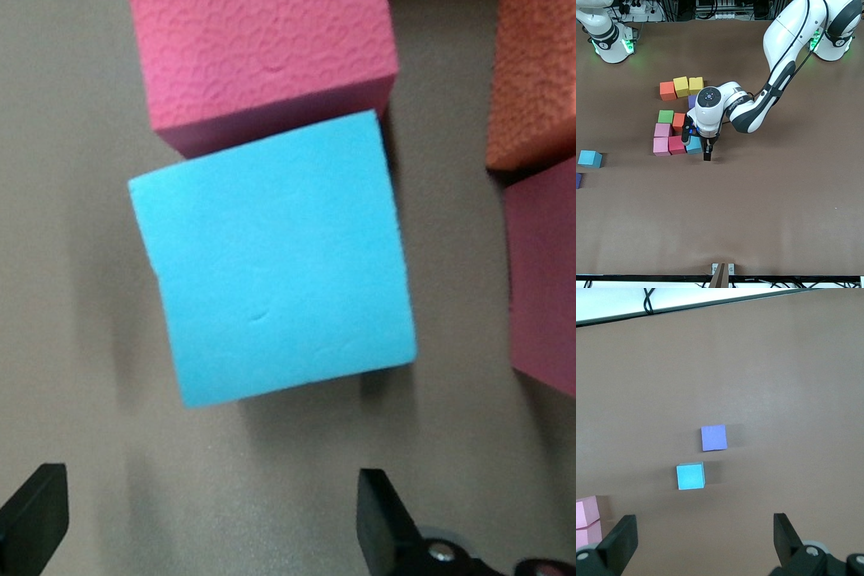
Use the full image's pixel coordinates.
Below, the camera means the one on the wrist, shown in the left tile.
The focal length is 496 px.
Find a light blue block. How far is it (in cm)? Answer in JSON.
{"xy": [281, 258], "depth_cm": 11.8}
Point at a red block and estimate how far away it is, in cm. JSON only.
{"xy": [266, 60], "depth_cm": 11.5}
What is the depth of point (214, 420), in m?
0.185
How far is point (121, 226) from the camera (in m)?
0.183
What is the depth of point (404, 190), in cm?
16.9
